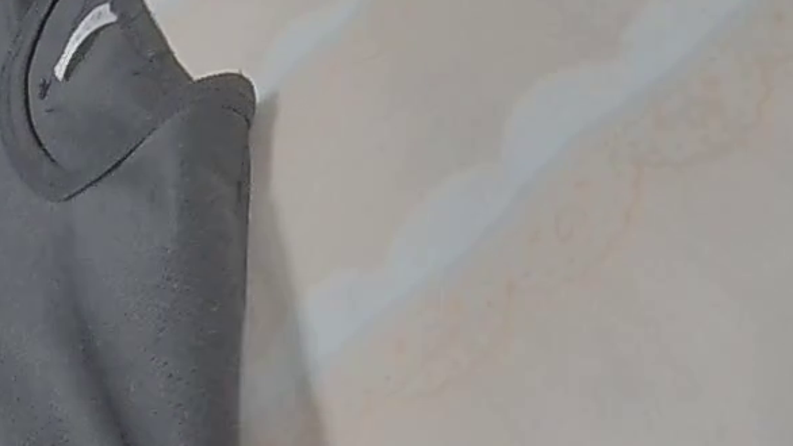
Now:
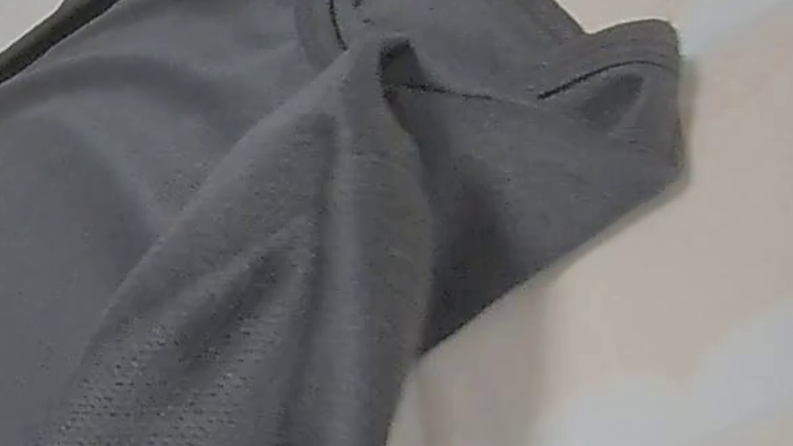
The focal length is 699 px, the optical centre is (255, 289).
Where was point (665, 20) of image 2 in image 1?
[237, 72]
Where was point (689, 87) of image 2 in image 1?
[261, 124]
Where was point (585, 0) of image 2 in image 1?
[199, 61]
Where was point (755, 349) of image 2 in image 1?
[305, 320]
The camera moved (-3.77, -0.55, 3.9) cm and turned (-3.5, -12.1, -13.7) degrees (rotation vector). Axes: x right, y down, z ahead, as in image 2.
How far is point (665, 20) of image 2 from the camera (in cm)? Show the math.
Match in image 1: (237, 72)
Lens distortion: too large to triangulate
Depth by eye ≈ 13.0 cm
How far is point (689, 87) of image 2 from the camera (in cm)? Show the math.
Match in image 1: (261, 124)
Lens distortion: too large to triangulate
Depth by eye ≈ 12.2 cm
